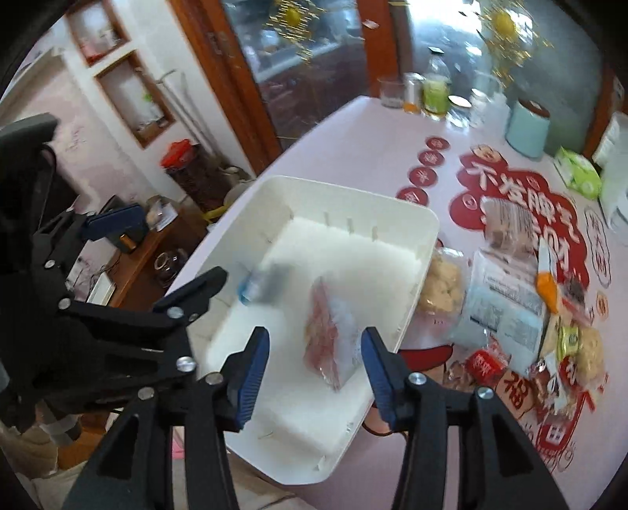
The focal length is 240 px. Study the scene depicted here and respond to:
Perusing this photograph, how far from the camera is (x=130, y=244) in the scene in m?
1.03

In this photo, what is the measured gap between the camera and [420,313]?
10.95 inches

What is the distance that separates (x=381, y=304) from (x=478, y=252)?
0.561 ft

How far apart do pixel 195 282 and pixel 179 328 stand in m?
0.03

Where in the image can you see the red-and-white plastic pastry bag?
(333, 334)

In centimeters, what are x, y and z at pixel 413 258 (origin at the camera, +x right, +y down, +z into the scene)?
(13.5, -1.6, 31.0)

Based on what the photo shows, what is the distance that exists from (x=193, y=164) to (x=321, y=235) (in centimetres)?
109.1

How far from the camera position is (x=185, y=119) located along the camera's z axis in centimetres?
99.1

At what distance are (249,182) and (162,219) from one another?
0.58 metres

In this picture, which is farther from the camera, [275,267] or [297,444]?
[275,267]

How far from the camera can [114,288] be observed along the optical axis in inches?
40.21

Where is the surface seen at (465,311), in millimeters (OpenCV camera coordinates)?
(177, 48, 240)

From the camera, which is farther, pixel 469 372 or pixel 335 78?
pixel 335 78

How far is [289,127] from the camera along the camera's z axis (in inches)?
38.98

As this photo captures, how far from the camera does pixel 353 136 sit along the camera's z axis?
1.611 ft

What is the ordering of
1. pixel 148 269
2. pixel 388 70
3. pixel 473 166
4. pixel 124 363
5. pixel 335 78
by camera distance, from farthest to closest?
pixel 148 269 > pixel 335 78 > pixel 388 70 > pixel 473 166 > pixel 124 363

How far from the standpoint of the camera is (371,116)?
1.731 feet

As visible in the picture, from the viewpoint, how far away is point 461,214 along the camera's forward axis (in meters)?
0.33
